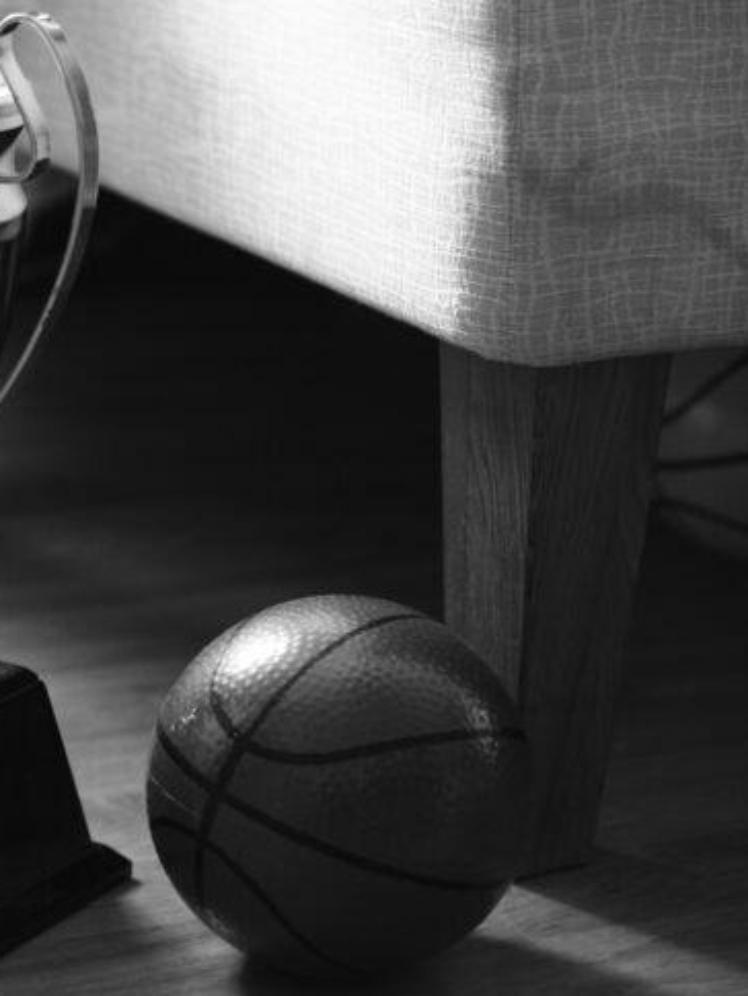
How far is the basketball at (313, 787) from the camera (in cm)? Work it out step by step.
Endpoints: (145, 784), (527, 784)
True size ≈ 13.8 cm
Apparent size = 527 - 145 = 382 px
Focal length ≈ 4750 px
Distance from the camera = focal length × true size / apparent size = 4750 × 13.8 / 382 = 171.6 cm
